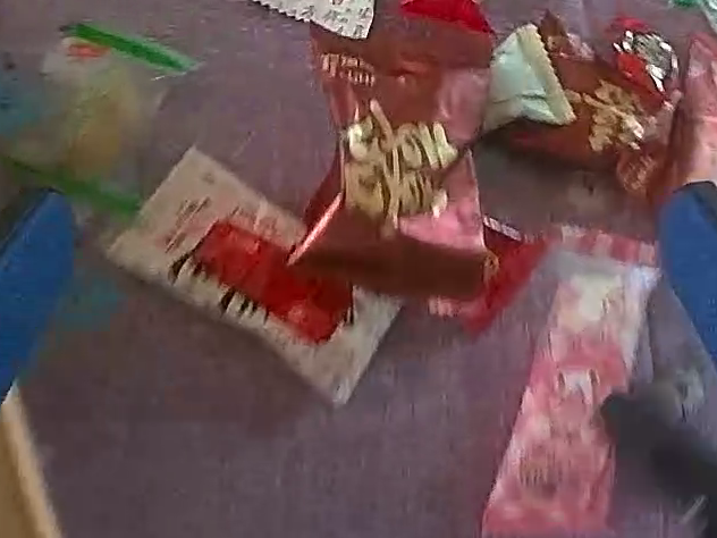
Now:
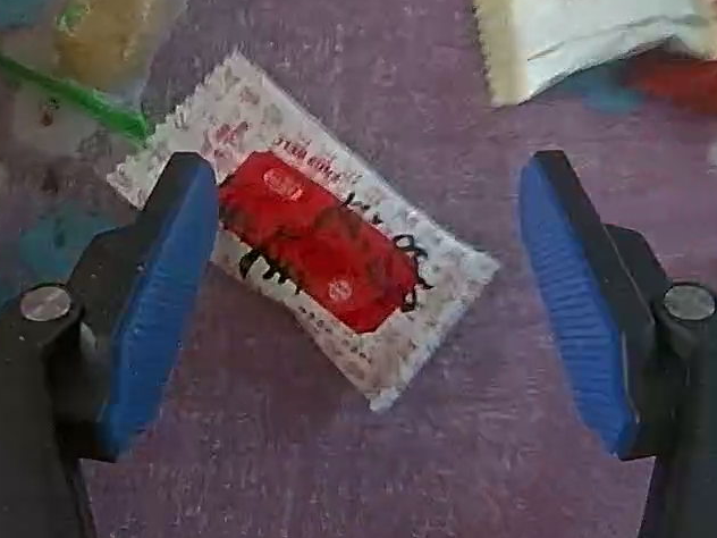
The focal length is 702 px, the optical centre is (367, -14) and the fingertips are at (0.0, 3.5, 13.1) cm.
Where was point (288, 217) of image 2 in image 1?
[250, 265]
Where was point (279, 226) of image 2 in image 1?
[245, 273]
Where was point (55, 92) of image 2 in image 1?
[59, 185]
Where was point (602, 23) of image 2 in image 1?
[470, 105]
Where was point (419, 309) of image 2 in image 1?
[357, 324]
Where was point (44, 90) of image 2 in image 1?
[50, 183]
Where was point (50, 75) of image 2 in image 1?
[57, 172]
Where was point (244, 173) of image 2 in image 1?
[212, 235]
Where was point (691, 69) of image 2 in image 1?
[544, 132]
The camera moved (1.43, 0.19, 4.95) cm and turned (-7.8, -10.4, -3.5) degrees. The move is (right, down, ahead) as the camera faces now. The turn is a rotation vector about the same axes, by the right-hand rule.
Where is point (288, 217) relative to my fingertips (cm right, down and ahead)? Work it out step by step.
In image 1: (250, 265)
Lens distortion: too large to triangulate
Depth by eye: about 12.8 cm
Right of the camera: about -1.5 cm
Down from the camera: about 4.4 cm
From the fingertips = (right, down, depth) - fingertips = (-1.5, 4.4, 12.8) - (0.0, 3.5, 13.1) = (-1.5, 0.9, -0.3) cm
Between the fingers? yes
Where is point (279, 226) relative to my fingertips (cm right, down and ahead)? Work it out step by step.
In image 1: (245, 273)
Lens distortion: too large to triangulate
Depth by eye: about 12.7 cm
Right of the camera: about -1.7 cm
Down from the camera: about 4.5 cm
From the fingertips = (right, down, depth) - fingertips = (-1.7, 4.5, 12.7) - (0.0, 3.5, 13.1) = (-1.7, 1.0, -0.4) cm
Between the fingers? yes
